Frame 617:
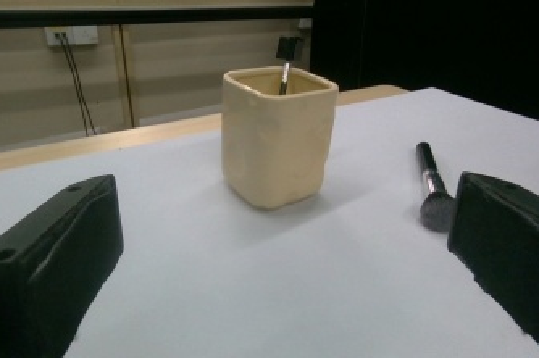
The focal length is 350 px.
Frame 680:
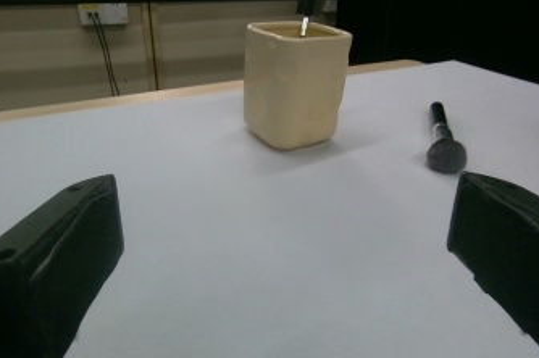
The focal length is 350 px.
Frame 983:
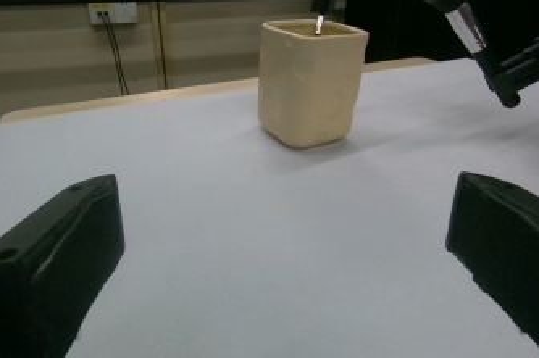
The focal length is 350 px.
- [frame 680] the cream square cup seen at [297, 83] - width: 9.6 cm.
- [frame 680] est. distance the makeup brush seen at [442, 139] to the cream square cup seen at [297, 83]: 15.2 cm.
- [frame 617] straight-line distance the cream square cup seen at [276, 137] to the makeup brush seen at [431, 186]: 17.1 cm.
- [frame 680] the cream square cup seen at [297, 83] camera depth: 30.7 cm.
